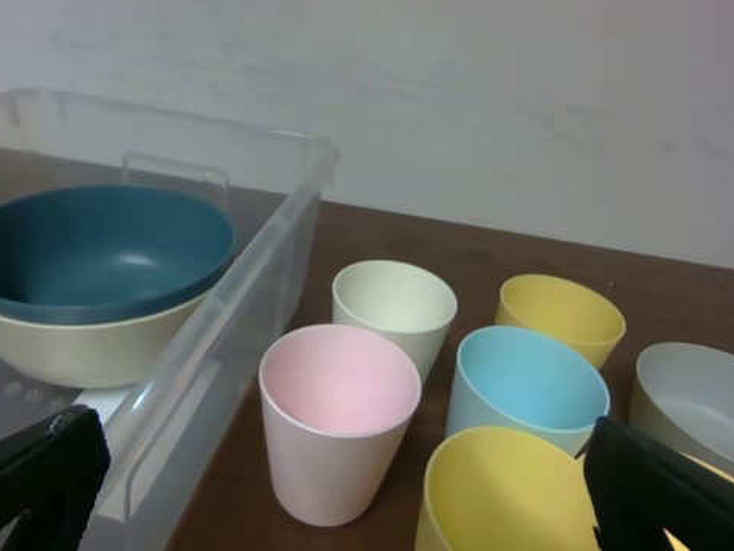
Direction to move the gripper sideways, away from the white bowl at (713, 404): left.
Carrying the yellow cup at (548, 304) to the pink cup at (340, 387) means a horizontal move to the left in the frame.
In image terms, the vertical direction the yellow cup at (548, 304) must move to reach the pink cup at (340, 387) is down.
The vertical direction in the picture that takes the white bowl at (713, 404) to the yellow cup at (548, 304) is up.
